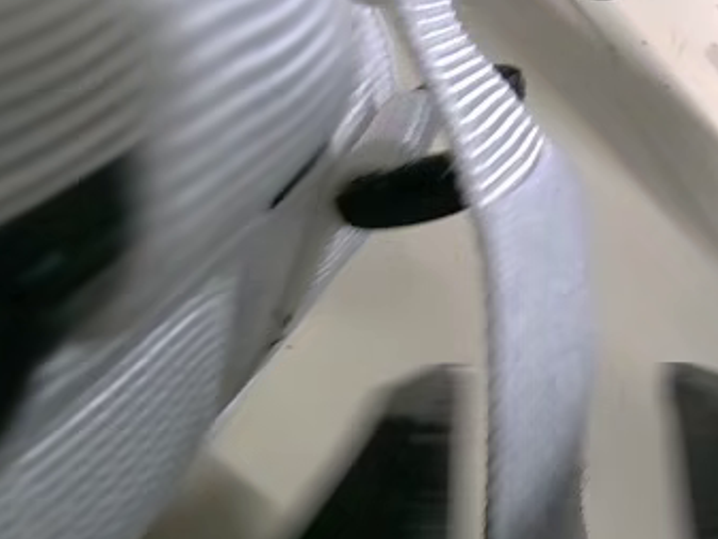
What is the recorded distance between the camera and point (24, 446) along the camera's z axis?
69 millimetres

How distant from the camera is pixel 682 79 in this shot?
11.87 inches

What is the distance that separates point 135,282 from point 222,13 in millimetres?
22

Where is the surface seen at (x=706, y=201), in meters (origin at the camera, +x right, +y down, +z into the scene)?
(0.111, -0.022, 0.258)

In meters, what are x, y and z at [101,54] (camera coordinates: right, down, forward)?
(-0.018, -0.015, 0.065)

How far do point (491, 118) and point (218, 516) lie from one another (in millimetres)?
58

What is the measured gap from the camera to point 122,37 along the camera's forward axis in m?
0.07

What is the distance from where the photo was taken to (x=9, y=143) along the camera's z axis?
0.06 m

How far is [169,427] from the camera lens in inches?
3.29

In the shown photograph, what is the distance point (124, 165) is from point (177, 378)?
0.02 meters

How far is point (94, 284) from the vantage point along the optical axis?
0.225 ft

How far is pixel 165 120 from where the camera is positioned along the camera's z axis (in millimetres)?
69

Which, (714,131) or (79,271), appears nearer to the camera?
(79,271)

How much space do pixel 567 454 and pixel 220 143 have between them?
42mm

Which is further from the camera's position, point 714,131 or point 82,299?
point 714,131

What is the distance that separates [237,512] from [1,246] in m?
0.05

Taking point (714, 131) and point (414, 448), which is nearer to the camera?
point (414, 448)

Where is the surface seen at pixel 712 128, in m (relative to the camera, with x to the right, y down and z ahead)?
(0.130, -0.052, 0.297)

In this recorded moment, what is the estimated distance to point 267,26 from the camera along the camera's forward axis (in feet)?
0.24

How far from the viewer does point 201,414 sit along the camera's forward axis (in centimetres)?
9.0
